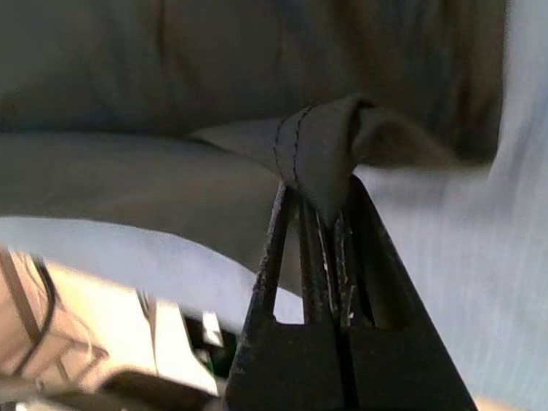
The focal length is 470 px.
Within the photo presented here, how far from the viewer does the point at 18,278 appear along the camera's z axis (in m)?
1.665

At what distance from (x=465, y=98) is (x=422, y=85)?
0.017 m

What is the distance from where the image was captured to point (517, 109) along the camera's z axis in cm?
17.1

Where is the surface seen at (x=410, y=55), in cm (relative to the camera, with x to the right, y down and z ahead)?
(5.1, -5.6, 17.0)

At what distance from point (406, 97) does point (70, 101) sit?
0.186m

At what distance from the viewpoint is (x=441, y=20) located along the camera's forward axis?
163mm

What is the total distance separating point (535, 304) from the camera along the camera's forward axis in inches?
8.14

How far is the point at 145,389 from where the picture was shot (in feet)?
1.899

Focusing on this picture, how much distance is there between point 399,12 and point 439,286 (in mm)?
128

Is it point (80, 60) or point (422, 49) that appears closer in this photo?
point (422, 49)

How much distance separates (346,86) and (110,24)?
0.390ft

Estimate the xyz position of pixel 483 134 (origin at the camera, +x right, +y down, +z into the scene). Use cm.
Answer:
(8.2, -2.8, 18.0)

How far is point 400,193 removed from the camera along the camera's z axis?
0.207 meters

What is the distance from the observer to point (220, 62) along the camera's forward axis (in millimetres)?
204

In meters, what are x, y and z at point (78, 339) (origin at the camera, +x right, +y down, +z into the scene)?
(-0.665, 0.457, 1.620)

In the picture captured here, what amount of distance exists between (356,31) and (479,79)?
0.049 m

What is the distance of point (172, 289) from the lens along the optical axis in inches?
12.81

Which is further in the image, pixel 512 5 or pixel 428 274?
pixel 428 274

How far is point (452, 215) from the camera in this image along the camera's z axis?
0.661 feet

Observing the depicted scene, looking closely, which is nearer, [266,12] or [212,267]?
[266,12]

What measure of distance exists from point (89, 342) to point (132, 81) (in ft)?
5.126
